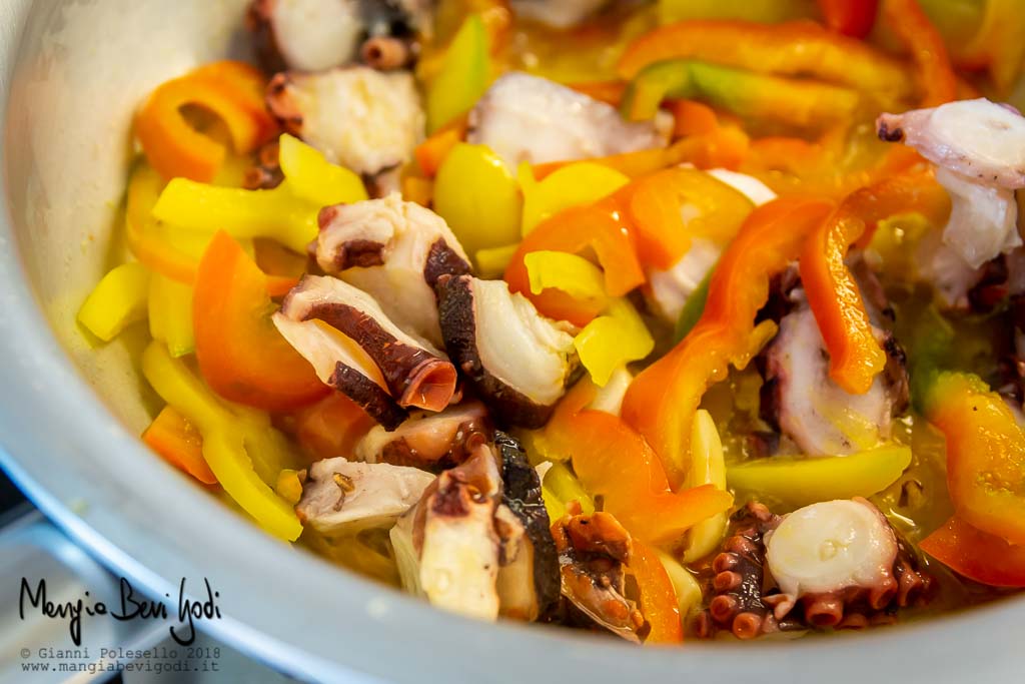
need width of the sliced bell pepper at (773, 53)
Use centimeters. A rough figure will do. 1
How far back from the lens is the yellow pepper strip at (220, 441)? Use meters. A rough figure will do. 0.26
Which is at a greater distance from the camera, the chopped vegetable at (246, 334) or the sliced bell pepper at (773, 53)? sliced bell pepper
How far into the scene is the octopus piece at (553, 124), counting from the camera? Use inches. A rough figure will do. 13
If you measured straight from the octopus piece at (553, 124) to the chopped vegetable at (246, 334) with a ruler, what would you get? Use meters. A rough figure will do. 0.09
